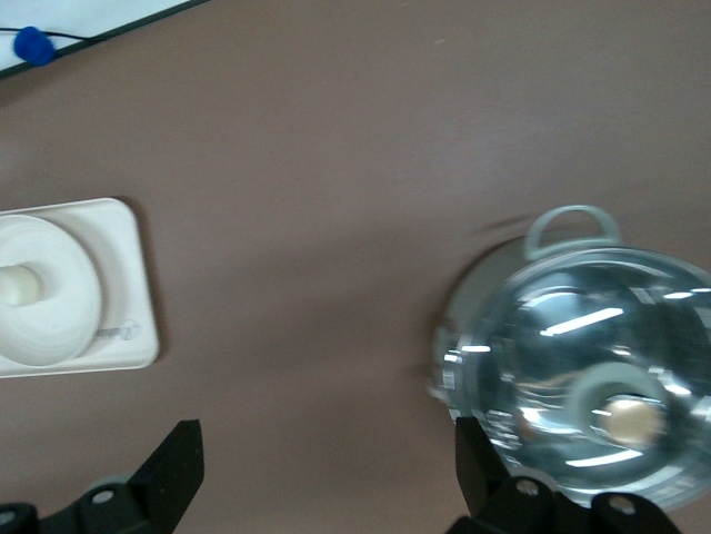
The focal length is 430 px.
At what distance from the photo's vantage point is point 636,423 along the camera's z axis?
31.3 centimetres

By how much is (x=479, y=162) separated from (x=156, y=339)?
450 millimetres

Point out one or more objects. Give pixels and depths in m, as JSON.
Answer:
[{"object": "plate", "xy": [66, 324], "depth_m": 0.562}, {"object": "tray", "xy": [122, 299], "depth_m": 0.548}, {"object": "bun", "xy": [20, 285], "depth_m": 0.526}]

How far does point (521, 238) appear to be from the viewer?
0.474 m

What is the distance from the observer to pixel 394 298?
50.5cm

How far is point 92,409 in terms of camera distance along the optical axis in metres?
0.586

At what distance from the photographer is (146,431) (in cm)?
58.0

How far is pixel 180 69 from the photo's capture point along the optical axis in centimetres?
49.5

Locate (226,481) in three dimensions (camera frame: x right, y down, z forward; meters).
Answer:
(-0.178, 0.286, 0.576)

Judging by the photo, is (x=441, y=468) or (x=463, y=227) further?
(x=441, y=468)

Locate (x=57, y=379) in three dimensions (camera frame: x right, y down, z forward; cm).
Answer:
(-41.4, 15.3, 58.6)

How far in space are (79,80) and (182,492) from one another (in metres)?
0.561

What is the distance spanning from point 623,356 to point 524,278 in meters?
0.158

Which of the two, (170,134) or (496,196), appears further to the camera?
(170,134)

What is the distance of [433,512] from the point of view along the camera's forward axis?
542 mm

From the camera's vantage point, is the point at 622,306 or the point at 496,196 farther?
the point at 496,196

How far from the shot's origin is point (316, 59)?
0.474 metres

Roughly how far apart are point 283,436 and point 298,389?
0.069 meters
